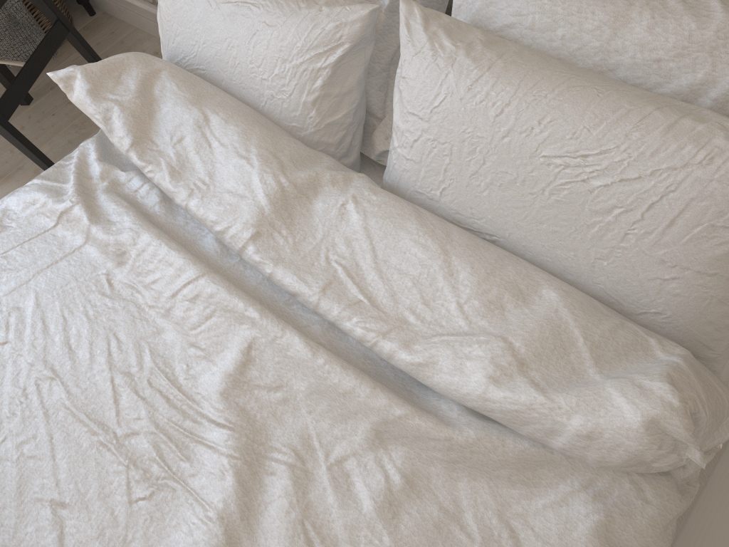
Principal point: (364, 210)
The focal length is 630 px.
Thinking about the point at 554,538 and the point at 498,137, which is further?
the point at 498,137

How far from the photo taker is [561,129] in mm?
707

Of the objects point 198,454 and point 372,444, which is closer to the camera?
point 372,444

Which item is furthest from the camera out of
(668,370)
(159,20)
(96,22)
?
(96,22)

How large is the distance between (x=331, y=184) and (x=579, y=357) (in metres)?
0.41

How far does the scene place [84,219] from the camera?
1.02 metres

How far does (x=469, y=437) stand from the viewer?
678mm

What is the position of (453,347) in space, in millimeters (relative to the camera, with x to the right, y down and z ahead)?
(100, 155, 705)

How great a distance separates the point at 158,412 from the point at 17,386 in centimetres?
24

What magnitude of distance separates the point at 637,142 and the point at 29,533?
0.85 m

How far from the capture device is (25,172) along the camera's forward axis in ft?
6.37

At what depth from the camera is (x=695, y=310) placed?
679 mm

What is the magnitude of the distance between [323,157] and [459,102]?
0.27 meters

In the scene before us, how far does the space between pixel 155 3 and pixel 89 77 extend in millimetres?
1093

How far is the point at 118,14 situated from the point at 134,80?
1.45 meters

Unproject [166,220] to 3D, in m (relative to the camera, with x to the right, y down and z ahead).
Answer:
(-0.32, 0.02, 1.03)

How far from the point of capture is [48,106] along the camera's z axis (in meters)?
2.12

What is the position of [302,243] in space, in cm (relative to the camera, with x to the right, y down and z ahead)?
(-9, 5, 88)

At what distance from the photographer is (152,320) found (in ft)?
3.02

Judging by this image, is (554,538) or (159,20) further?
(159,20)

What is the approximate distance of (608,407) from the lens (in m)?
0.59

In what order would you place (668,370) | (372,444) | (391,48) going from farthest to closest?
(391,48), (372,444), (668,370)

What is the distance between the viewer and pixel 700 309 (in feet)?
2.22
